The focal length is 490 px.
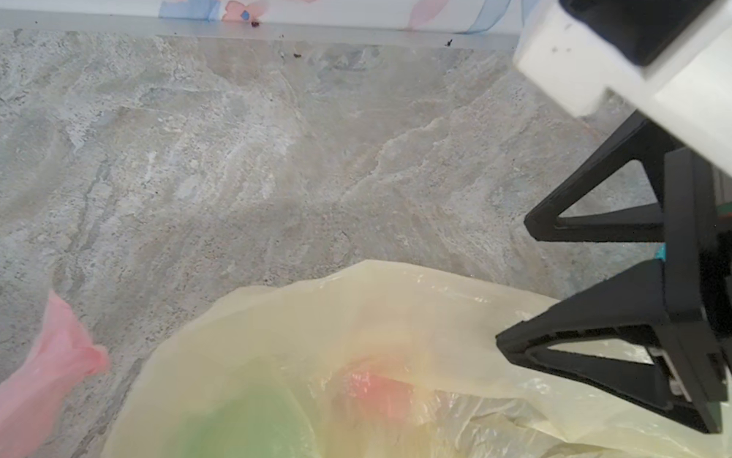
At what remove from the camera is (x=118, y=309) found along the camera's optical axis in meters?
0.313

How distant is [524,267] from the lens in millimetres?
376

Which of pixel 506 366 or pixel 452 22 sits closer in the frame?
pixel 506 366

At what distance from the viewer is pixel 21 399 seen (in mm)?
149

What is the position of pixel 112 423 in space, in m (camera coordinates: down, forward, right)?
(0.103, 0.281, -0.141)

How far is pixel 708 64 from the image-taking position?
114 millimetres

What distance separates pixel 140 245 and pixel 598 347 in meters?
0.284

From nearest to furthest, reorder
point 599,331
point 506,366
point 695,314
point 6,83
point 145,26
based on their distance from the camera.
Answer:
point 695,314 < point 599,331 < point 506,366 < point 6,83 < point 145,26

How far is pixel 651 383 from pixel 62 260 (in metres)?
0.332

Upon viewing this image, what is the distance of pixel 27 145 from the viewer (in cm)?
35.8

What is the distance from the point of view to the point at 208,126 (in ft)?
1.282

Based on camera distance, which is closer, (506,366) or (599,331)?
(599,331)

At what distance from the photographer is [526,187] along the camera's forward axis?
416 mm

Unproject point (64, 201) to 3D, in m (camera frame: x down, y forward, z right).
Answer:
(-0.016, 0.342, -0.197)

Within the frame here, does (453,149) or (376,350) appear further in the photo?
(453,149)

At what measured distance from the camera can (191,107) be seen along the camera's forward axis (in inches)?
15.64

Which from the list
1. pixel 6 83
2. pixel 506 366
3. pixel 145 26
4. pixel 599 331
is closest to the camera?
pixel 599 331

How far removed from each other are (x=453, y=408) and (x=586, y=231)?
103 millimetres

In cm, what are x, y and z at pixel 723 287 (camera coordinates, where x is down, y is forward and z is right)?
(1.6, 13.4, 10.4)

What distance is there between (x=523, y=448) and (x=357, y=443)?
3.18 inches

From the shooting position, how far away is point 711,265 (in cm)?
13.7

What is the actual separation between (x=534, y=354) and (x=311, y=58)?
1.097 ft

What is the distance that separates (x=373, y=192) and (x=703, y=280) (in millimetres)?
272
